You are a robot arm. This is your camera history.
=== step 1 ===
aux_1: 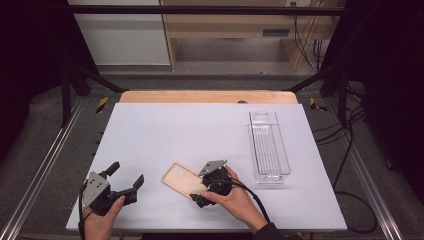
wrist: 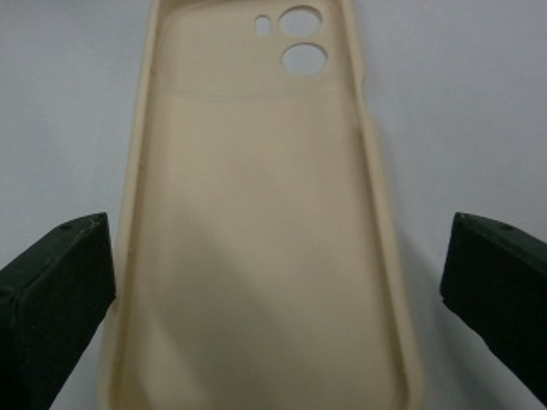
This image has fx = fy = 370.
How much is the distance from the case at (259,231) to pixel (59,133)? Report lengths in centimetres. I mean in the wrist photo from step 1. Estimated: 8.7 centimeters.
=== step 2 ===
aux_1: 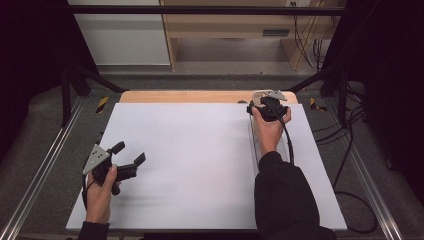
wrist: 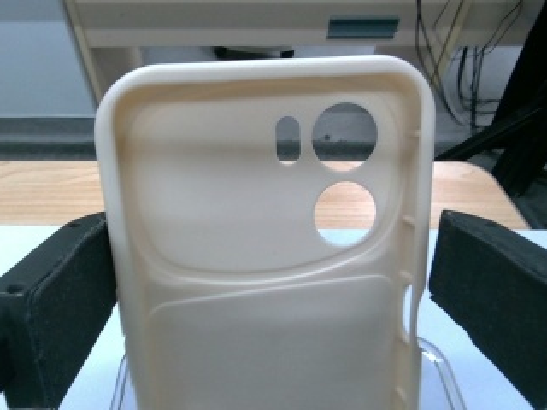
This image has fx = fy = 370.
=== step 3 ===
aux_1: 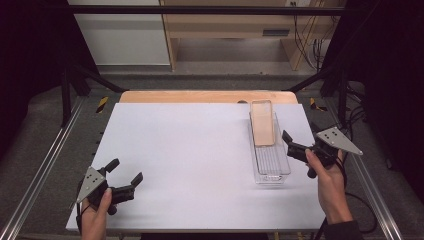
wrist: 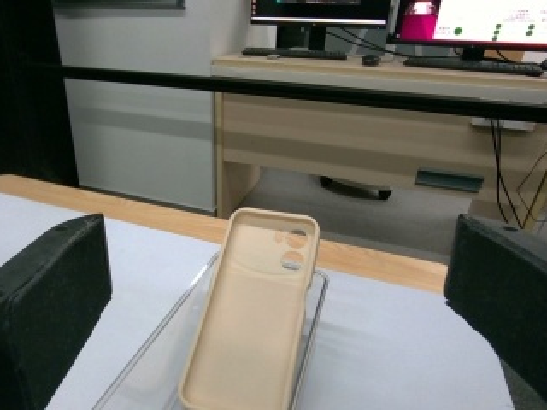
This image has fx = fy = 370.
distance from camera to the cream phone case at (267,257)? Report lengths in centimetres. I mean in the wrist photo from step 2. It's 8.8 centimeters away.
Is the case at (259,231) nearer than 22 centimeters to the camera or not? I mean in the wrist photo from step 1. yes
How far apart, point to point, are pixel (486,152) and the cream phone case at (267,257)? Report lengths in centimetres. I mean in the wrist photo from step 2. It's about 146.7 centimeters.
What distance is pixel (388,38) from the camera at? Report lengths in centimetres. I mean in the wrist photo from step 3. About 159.9 centimeters.
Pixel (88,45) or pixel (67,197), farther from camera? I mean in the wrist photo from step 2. Farther: pixel (88,45)
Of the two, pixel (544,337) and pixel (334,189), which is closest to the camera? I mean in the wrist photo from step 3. Pixel (544,337) is in front.
